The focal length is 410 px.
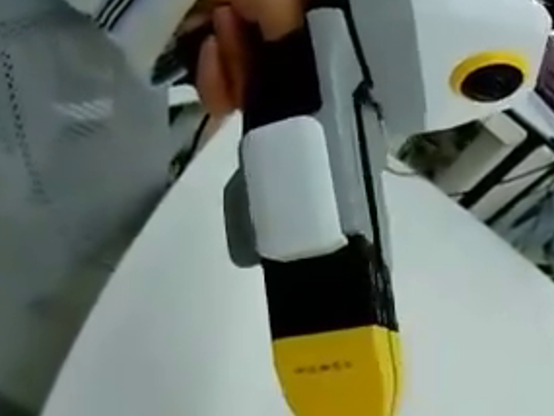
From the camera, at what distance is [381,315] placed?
0.091 meters

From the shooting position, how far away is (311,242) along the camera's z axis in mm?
90

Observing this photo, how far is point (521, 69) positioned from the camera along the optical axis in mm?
115

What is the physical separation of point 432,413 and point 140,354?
0.735 feet

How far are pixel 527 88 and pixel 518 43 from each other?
25 mm

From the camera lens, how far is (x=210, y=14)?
0.460 ft

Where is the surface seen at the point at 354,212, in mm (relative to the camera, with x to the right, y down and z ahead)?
(17, 1, 91)

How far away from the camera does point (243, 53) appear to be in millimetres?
130

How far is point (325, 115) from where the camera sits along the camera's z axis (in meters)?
0.095

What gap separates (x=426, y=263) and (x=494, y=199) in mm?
1759

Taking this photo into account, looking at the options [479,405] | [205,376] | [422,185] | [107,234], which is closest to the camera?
[205,376]

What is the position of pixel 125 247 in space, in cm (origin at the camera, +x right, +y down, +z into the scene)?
(-10.5, 2.2, 27.1)

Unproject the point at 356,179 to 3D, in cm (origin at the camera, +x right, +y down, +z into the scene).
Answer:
(1.8, -0.7, 9.6)

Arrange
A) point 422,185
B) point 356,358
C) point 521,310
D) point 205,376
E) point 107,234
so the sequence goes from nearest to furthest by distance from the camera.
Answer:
1. point 356,358
2. point 205,376
3. point 107,234
4. point 521,310
5. point 422,185

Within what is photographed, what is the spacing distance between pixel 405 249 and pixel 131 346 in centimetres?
30.4

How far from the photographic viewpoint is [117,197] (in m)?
0.263

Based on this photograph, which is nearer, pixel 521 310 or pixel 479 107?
pixel 479 107

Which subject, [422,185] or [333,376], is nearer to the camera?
[333,376]

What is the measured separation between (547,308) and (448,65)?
1.925 feet

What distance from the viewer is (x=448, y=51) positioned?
11.2 cm

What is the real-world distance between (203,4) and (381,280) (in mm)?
118

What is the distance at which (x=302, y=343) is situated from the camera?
91 millimetres

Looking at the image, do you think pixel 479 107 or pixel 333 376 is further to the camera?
pixel 479 107
